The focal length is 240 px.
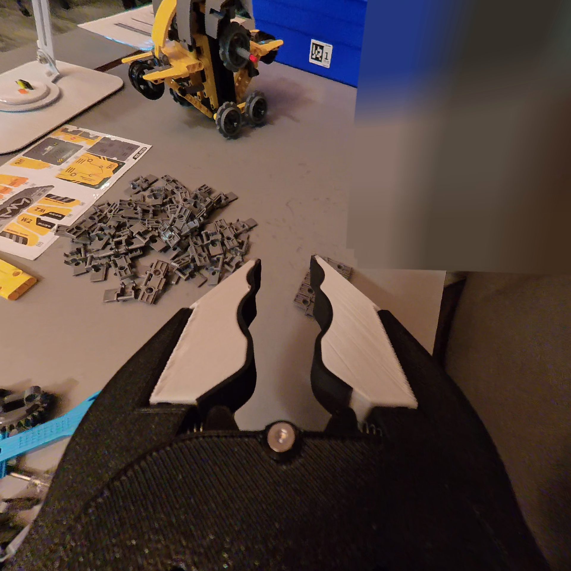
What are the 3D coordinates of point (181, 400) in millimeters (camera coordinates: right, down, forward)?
(-27, 30, 63)

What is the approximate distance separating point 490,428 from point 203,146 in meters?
0.40

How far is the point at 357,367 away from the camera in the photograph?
72 mm

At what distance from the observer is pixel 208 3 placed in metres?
0.23

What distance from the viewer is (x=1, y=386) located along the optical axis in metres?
0.17

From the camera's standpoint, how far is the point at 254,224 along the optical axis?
25.2 cm

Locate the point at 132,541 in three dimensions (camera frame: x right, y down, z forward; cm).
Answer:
(-2.5, 4.1, 3.9)

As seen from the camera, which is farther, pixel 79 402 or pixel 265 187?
pixel 265 187

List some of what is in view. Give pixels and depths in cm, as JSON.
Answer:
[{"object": "blue bin", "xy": [306, 34], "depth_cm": 40.3}, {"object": "sticker sheet", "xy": [55, 185], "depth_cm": 26.3}]

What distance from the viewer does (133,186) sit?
0.872 feet

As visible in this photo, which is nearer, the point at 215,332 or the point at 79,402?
the point at 215,332

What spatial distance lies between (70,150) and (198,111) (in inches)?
6.86

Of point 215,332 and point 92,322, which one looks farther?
point 92,322

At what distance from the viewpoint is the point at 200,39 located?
0.27 m

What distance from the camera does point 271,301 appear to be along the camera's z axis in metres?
0.21

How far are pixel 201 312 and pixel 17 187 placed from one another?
326 mm

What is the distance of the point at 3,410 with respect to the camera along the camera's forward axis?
0.14 meters

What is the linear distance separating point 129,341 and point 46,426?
0.06 metres
